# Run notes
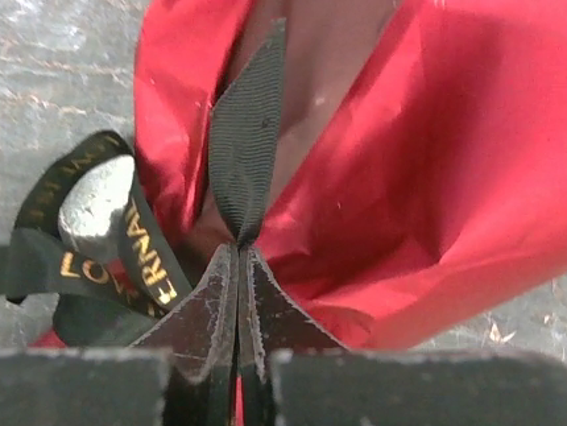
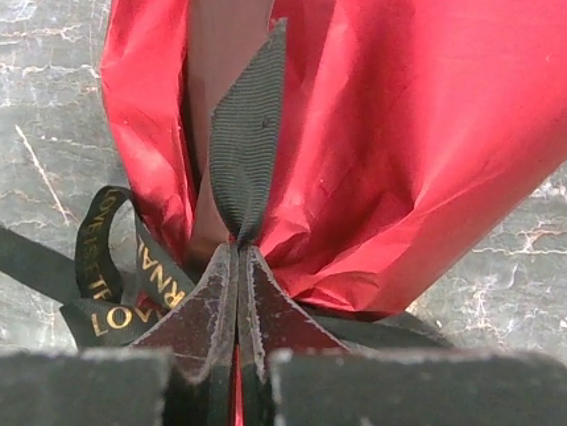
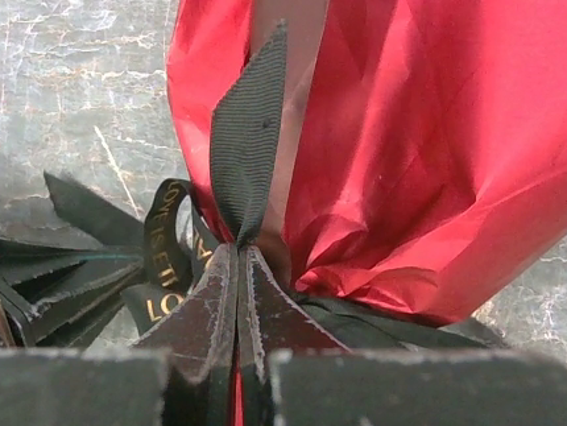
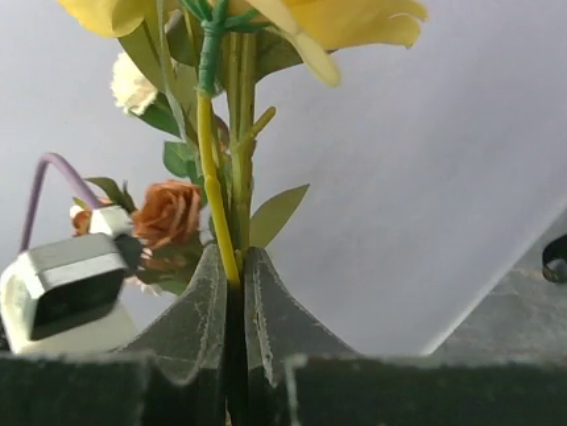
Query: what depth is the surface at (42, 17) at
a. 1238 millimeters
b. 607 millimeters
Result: b. 607 millimeters
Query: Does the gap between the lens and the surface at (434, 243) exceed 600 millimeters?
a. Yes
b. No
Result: a. Yes
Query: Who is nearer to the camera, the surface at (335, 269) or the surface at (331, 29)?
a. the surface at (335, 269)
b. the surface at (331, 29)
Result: b. the surface at (331, 29)
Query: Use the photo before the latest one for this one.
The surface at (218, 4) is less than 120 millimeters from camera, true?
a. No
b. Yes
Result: a. No
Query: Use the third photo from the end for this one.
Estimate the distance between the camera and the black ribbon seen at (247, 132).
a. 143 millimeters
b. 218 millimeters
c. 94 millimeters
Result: a. 143 millimeters
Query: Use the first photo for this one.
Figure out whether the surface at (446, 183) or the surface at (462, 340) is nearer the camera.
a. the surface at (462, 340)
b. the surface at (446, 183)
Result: b. the surface at (446, 183)
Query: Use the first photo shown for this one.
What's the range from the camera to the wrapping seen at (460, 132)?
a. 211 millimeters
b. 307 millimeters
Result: a. 211 millimeters
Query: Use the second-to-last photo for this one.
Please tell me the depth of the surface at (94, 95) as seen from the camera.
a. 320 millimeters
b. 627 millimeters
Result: a. 320 millimeters
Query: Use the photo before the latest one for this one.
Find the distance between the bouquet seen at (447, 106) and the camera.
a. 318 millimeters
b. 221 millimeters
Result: b. 221 millimeters
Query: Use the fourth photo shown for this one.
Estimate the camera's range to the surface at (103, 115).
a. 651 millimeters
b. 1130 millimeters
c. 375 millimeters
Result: a. 651 millimeters
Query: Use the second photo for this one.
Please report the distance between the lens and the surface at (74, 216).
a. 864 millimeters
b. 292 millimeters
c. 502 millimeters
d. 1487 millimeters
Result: b. 292 millimeters
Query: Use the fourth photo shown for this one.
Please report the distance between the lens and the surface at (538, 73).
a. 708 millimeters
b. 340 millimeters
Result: a. 708 millimeters
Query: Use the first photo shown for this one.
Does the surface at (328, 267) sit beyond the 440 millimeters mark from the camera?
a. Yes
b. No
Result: b. No
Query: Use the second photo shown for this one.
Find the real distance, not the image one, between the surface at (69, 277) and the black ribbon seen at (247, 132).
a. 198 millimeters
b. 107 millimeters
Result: a. 198 millimeters
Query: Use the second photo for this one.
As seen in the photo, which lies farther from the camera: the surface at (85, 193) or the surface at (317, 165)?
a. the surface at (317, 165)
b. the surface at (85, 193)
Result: b. the surface at (85, 193)
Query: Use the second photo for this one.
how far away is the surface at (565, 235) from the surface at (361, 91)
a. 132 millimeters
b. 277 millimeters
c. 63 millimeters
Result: a. 132 millimeters
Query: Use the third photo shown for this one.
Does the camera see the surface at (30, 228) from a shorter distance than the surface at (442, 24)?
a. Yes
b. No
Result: b. No
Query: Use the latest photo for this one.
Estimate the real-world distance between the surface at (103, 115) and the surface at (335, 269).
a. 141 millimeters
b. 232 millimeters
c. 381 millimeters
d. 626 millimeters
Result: c. 381 millimeters
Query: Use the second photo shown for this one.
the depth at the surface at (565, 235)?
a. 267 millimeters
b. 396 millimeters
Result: a. 267 millimeters
